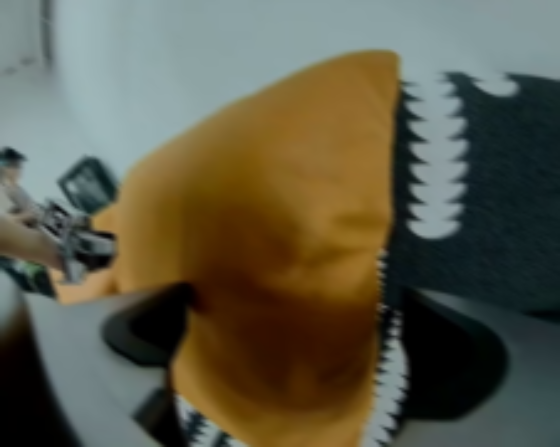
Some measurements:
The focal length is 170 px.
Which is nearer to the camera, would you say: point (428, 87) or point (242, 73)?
point (428, 87)
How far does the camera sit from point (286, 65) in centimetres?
17.4 cm
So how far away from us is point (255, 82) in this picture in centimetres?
20.8 cm
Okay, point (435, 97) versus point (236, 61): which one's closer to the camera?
point (435, 97)
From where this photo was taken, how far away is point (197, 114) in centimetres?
28.4 cm
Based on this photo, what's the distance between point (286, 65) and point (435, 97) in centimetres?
18.0 cm
